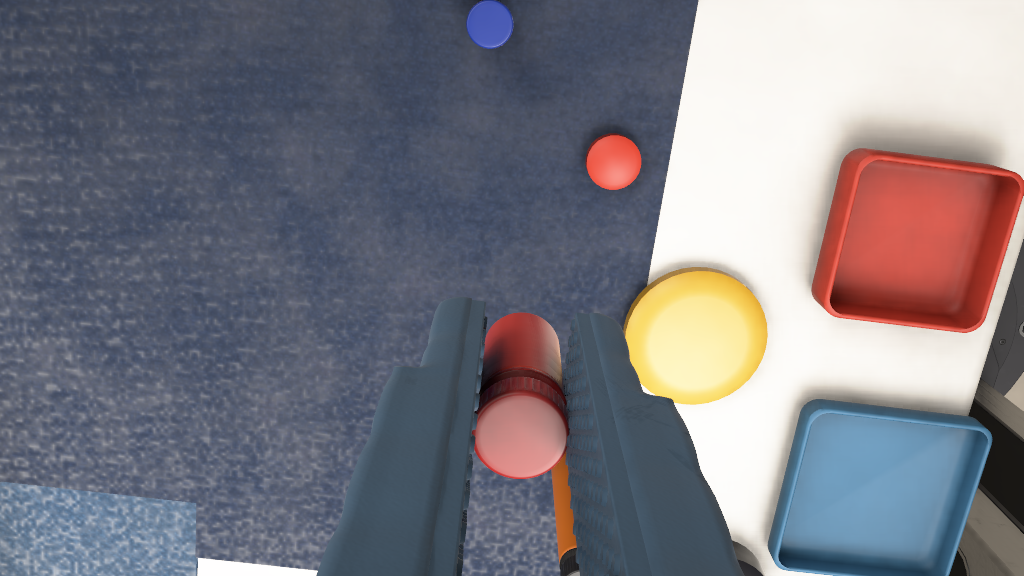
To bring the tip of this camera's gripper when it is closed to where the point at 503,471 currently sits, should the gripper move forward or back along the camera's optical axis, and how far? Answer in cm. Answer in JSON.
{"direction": "back", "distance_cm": 2.3}

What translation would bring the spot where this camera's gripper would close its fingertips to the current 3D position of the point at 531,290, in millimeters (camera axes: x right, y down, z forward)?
(8, -14, 267)

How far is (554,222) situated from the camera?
1.519ft

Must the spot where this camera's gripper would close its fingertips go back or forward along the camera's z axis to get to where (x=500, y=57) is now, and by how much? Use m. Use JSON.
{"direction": "forward", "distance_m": 0.230}

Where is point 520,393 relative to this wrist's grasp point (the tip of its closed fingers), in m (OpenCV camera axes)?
(-0.001, 0.006, -0.028)

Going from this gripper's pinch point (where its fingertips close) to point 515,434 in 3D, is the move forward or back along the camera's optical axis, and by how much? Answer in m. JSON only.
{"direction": "back", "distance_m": 0.026}

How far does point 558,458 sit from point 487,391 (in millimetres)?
21

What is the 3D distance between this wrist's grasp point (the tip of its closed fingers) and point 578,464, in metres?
0.052

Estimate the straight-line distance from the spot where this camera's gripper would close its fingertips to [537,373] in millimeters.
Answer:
18

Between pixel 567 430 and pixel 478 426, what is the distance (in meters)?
0.019

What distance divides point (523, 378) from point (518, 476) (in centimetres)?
2.1

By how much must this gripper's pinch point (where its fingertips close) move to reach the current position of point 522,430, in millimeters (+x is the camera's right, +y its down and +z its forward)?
(-1, 14, -26)

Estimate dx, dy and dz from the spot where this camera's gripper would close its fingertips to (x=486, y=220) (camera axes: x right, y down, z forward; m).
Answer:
(-0.016, -0.051, 0.255)

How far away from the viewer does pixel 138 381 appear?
0.491m

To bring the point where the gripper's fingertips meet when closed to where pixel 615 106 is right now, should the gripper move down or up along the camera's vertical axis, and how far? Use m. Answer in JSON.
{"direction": "up", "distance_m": 0.108}

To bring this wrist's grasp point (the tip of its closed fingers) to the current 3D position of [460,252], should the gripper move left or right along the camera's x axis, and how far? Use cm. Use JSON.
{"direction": "left", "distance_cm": 3.1}

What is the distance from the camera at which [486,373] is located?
0.652 feet

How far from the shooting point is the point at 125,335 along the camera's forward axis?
48.3cm

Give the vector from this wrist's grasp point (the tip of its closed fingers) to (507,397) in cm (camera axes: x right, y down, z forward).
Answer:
(-0.4, 0.7, -2.8)

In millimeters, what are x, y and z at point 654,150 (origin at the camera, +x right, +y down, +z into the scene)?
(74, -71, 451)
